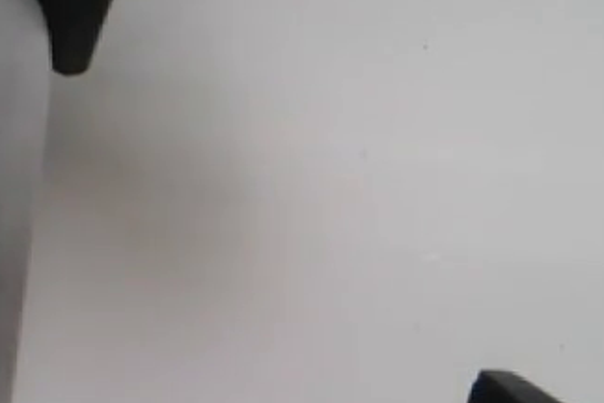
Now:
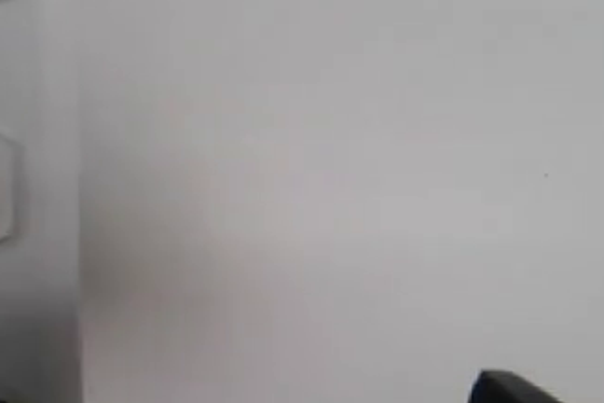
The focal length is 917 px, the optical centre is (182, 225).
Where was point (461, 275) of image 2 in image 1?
out of view
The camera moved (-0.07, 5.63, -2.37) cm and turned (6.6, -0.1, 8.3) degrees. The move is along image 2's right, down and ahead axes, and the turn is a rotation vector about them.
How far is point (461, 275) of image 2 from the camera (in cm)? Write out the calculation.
In image 1: out of view, so can't triangulate
Depth by eye ≈ 18.9 cm
